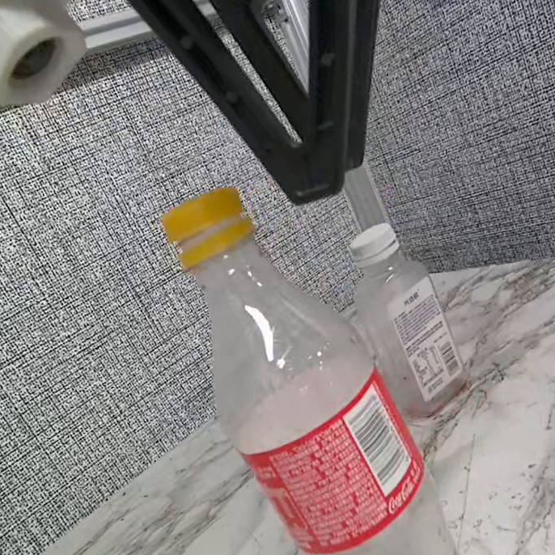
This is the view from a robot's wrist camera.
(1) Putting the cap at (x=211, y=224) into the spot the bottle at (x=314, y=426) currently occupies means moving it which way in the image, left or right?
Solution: Right
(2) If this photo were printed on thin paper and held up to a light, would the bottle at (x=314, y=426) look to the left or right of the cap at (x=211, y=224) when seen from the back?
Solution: Left
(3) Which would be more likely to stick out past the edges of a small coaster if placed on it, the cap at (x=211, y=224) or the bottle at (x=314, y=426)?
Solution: The bottle
